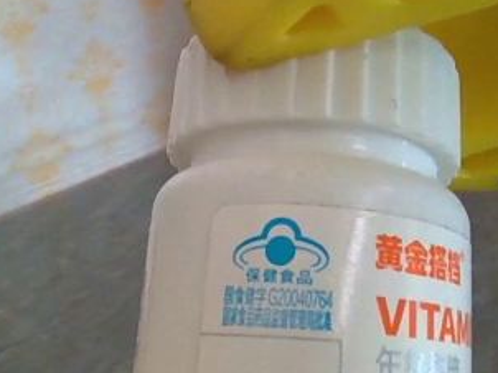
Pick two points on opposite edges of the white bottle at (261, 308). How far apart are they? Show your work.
Actual size ≈ 3.7 cm
Endpoints: (144, 308), (469, 308)
Size in the image = 469 − 144 = 325 px
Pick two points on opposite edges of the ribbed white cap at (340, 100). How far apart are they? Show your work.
Actual size ≈ 3.6 cm
Endpoints: (176, 92), (459, 107)
Size in the image = √((459 − 176)² + (107 − 92)²) = 283 px
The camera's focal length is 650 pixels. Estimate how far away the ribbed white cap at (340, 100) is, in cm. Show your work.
Depth = focal length × actual size / size in the image = 650 × 3.6 / 283 = 8.3 cm
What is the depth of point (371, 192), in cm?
7.0
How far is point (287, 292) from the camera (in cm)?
6.4
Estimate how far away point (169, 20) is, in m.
0.632
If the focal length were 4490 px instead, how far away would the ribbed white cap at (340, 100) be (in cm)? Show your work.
Depth = focal length × actual size / size in the image = 4490 × 3.6 / 283 = 57.1 cm
